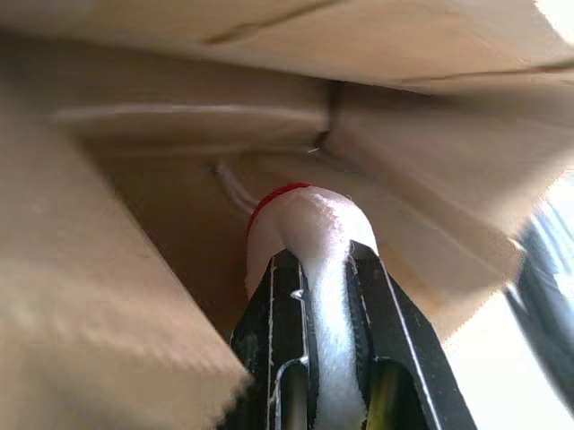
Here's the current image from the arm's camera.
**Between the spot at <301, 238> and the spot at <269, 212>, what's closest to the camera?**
the spot at <301, 238>

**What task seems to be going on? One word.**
Bagging

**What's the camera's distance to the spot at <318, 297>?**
2.7 inches

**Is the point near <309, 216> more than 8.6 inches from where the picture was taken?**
no

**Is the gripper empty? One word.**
No

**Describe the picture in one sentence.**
A black gripper holds a soft-looking, pale pinkish-white object with a red edge at the opening of a brown paper bag or box.

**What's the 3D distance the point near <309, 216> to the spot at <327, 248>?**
0.5 inches

